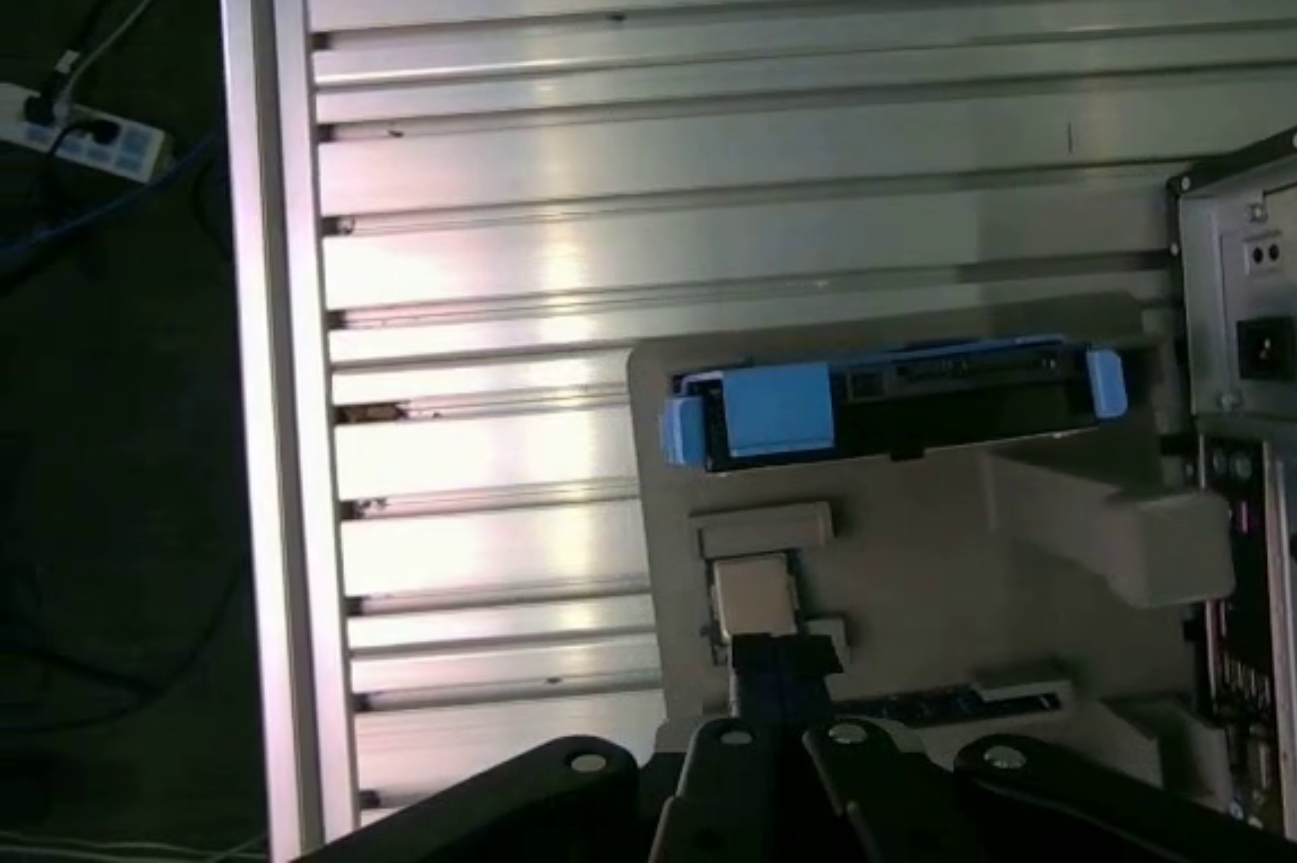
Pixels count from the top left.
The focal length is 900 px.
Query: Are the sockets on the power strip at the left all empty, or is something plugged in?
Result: Something is plugged into the power strip.
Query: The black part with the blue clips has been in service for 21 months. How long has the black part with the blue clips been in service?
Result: 21 months
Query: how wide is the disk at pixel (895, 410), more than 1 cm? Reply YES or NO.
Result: YES
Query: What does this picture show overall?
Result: A black robotic gripper is working over a grey fixture holding computer parts, including a black part with blue clips, on a ridged metal table.
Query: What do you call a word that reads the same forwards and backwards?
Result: A palindrome
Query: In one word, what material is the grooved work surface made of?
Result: Metal
